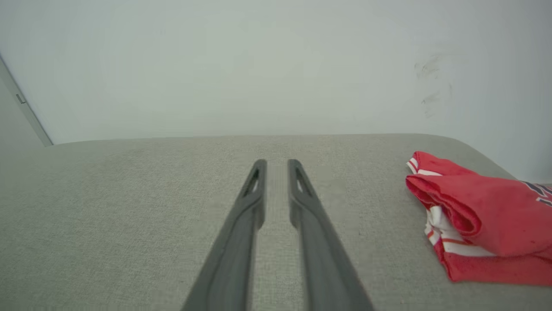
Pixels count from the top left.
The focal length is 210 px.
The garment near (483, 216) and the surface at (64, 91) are 112.1 centimetres apart.
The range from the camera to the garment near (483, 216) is 17.0 centimetres.
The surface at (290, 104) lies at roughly 65.0 centimetres from the camera.
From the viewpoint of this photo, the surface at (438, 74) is 56.4 centimetres away.
